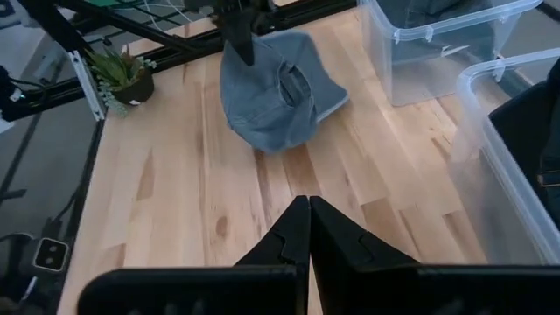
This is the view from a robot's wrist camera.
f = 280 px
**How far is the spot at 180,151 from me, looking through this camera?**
52.3 centimeters.

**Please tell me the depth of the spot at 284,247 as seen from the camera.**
6.6 centimeters.

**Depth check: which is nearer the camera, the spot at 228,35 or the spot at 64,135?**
The spot at 228,35.

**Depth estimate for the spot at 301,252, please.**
6.4 centimeters.

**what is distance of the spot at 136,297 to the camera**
3.5 centimeters.

